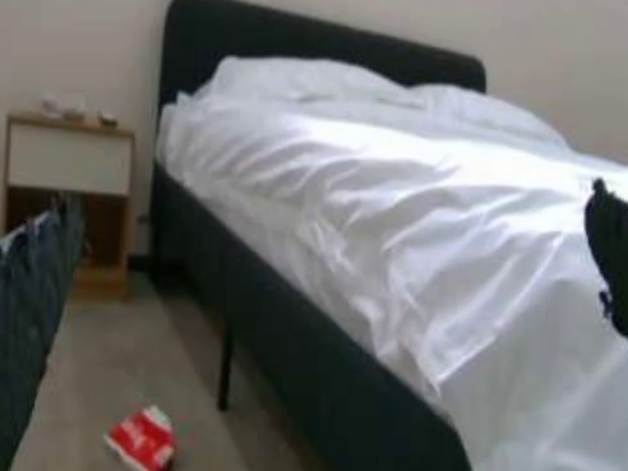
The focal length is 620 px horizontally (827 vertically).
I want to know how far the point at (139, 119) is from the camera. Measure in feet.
About 7.7 ft.

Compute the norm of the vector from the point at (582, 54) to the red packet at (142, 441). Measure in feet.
About 9.0 ft.

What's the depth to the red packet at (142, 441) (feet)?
About 4.1 ft.

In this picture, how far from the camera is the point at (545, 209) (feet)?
About 2.2 ft.

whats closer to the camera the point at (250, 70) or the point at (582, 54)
The point at (250, 70).

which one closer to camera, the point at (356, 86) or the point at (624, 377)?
The point at (624, 377).

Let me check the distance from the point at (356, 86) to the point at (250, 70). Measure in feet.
About 1.2 ft.

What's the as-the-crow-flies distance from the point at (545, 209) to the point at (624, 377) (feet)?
About 0.5 ft.

